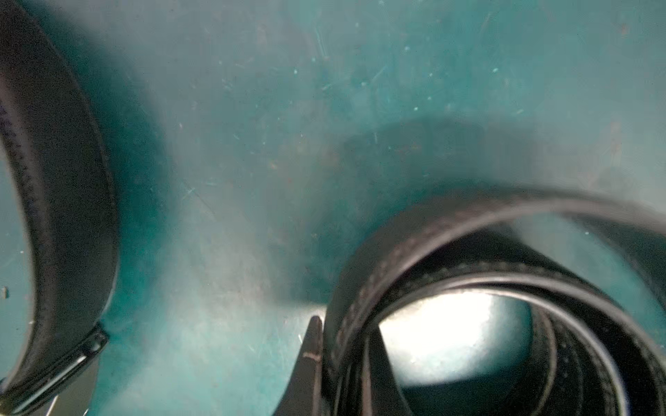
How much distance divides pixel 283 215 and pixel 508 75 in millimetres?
99

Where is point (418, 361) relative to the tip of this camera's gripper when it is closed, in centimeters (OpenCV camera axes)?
(4.0, 1.8, 1.2)

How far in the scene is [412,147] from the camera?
3.58 inches

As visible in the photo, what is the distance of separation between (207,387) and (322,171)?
12.4 centimetres

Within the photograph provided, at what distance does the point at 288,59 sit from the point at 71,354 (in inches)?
6.32

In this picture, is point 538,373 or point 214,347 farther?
point 214,347

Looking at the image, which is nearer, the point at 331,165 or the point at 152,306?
the point at 331,165

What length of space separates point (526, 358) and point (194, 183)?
0.162 meters

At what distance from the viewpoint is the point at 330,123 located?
3.66 inches

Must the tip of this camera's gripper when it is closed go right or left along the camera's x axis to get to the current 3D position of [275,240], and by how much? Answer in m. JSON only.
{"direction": "left", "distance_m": 0.025}

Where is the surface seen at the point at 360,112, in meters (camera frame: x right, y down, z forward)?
(0.012, -0.033, 0.091)

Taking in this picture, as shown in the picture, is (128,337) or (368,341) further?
(128,337)

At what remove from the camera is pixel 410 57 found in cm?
8.6

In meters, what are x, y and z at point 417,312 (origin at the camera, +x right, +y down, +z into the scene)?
(0.038, 0.045, 0.102)

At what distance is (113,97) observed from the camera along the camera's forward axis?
0.334ft

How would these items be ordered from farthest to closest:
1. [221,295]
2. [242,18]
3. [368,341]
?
[221,295]
[242,18]
[368,341]

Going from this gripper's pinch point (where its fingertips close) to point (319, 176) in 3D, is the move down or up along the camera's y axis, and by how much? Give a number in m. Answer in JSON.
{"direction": "up", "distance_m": 0.061}

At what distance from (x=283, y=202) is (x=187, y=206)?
0.149ft

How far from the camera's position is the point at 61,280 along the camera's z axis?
9.1 centimetres

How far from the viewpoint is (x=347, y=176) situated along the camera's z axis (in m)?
0.096

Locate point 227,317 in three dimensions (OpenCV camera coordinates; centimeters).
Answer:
(-5.1, 5.2, 11.5)

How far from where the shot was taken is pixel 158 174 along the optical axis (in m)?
0.106

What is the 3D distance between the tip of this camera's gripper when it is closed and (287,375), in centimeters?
4.3

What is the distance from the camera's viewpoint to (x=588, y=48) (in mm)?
79

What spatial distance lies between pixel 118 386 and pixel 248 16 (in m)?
0.190

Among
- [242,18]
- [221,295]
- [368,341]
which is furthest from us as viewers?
[221,295]

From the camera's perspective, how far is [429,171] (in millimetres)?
92
